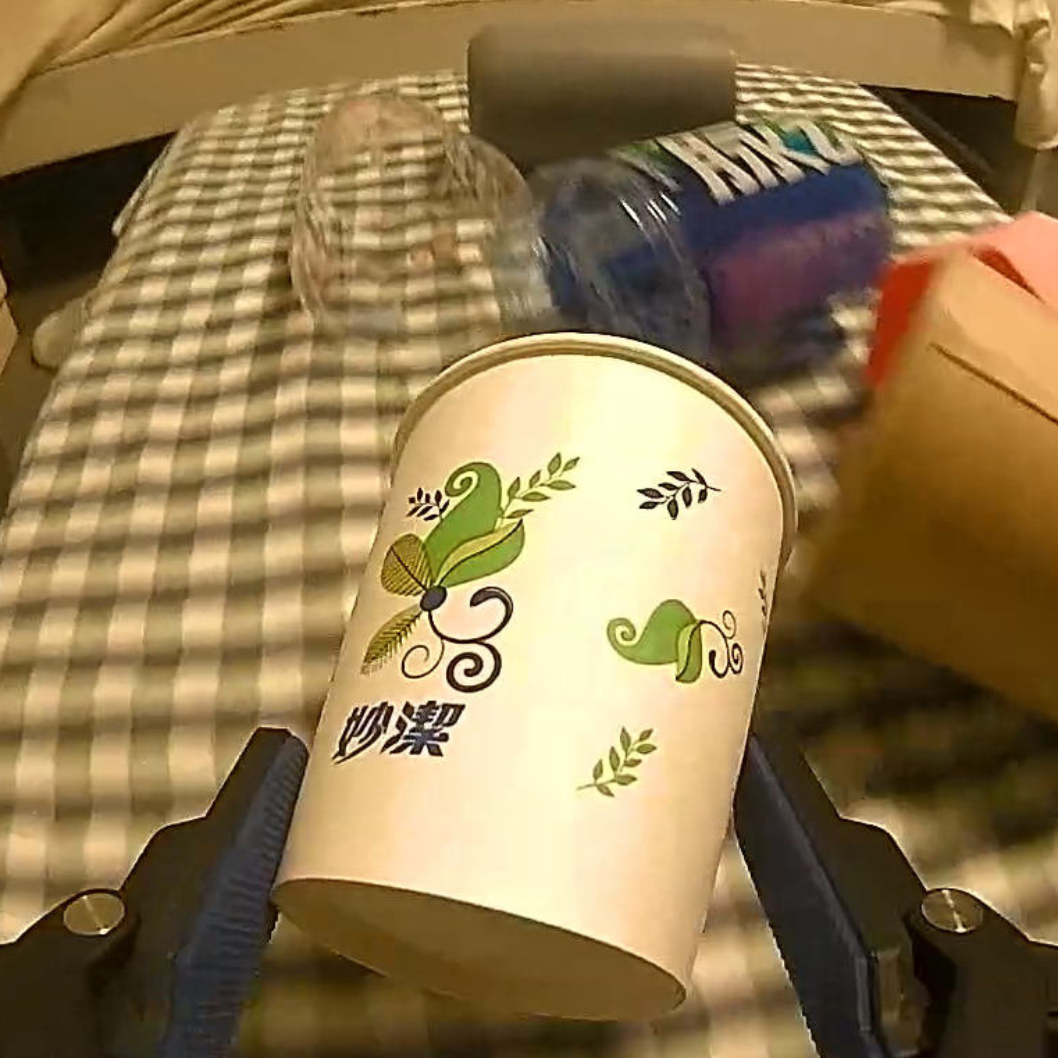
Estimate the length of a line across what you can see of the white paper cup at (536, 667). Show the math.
Real size ≈ 5.3 cm
Edge pixels: (350, 618), (749, 724)
Size in pixels = √((749 - 350)² + (724 - 618)²) = 413 px
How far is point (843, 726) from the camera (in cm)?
17.6
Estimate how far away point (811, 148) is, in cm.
22.2
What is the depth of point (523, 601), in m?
0.10
